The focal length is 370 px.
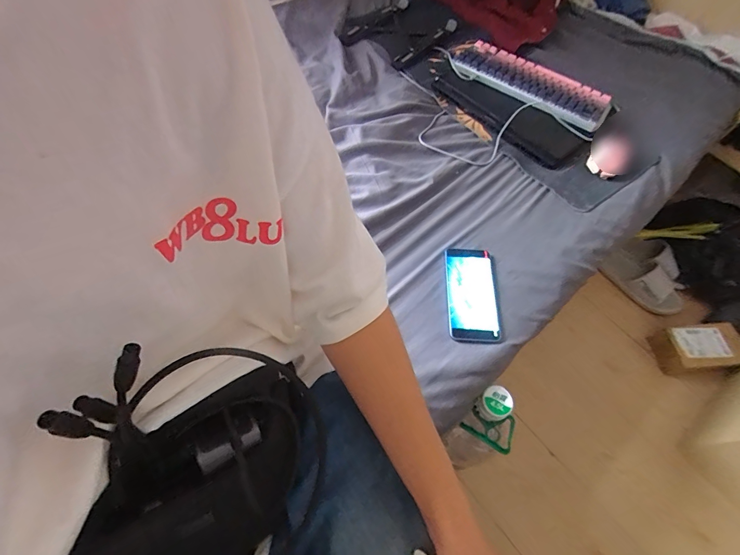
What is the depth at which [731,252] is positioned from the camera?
0.966m

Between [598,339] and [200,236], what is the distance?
1057 mm

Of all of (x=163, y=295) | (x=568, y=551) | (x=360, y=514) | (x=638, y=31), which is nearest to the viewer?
(x=163, y=295)

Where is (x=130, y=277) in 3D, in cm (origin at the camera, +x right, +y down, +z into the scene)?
(-13.2, 0.0, 20.5)

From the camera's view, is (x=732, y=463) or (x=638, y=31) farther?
(x=638, y=31)

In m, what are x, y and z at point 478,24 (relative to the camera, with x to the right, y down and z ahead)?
(0.291, -0.679, 0.994)

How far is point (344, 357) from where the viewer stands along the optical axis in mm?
350

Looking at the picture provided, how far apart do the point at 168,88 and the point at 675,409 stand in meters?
1.180

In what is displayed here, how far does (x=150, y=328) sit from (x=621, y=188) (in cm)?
85.0

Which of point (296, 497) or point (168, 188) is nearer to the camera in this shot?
point (168, 188)

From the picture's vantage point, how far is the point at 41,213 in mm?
154

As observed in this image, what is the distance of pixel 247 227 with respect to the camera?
0.249 metres

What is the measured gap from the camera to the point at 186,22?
163mm

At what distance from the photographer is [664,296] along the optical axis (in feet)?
3.372

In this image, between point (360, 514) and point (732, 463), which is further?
point (732, 463)

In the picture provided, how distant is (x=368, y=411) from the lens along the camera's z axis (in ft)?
1.127

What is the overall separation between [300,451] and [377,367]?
100mm

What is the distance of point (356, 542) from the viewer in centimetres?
31.5

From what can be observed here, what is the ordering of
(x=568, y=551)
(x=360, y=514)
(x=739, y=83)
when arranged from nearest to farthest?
1. (x=360, y=514)
2. (x=568, y=551)
3. (x=739, y=83)

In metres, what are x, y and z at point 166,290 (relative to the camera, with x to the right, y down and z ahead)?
(-0.128, 0.008, 0.232)

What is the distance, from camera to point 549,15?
972 mm

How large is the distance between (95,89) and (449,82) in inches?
34.69

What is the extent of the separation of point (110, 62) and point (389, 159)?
2.068 ft
